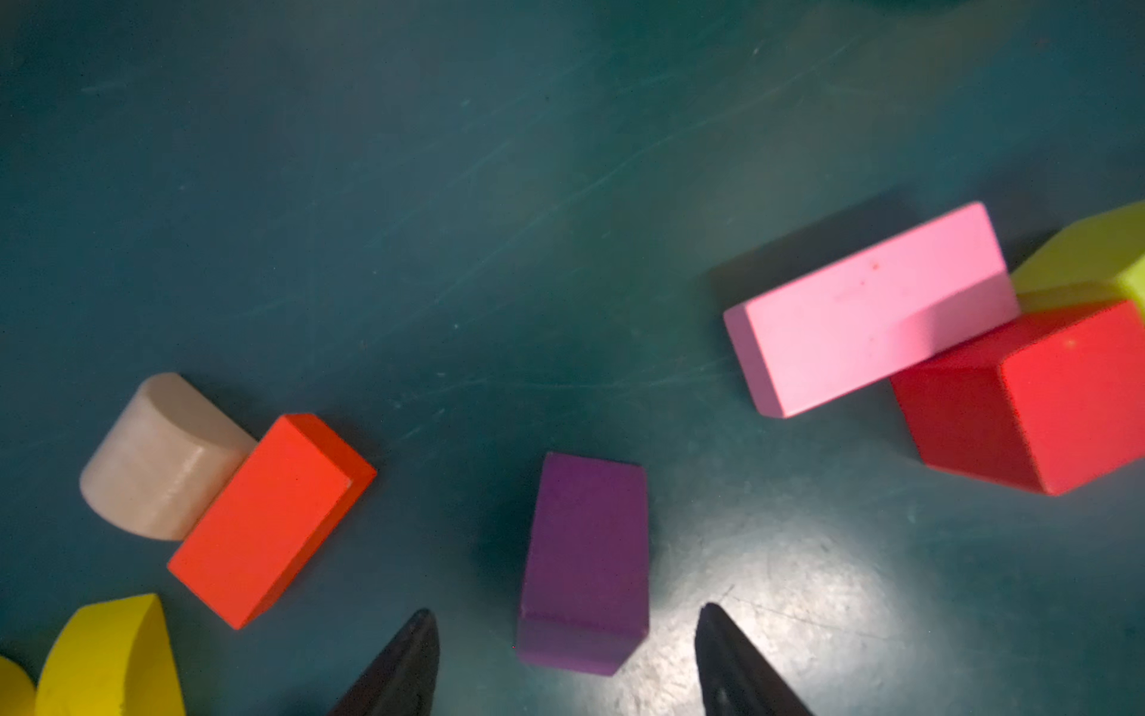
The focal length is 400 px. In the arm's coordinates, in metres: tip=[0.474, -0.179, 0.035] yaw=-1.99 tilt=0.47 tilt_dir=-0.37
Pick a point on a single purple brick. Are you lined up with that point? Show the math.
Single purple brick: at (586, 558)
Going straight down, the gripper lands at: (564, 617)
Gap right in the image: about 0.005 m
Gap up in the image: about 0.013 m
Image right, in the arm's axes = (cos(yaw), sin(yaw)) = (cos(-1.99), sin(-1.99)) = (-0.407, -0.913)
Image up, in the arm's axes = (-sin(yaw), cos(yaw)) = (0.913, -0.407)
Move = gap right * image right + gap up * image up = 0.005 * (-0.407, -0.913) + 0.013 * (0.913, -0.407) = (0.010, -0.010) m
Target = tip + move = (0.474, -0.179) + (0.010, -0.010) = (0.484, -0.189) m
Distance to move = sqrt(0.010^2 + (-0.010)^2) = 0.014 m
Lined up (within 0.02 m)? 0.014 < 0.02, so yes
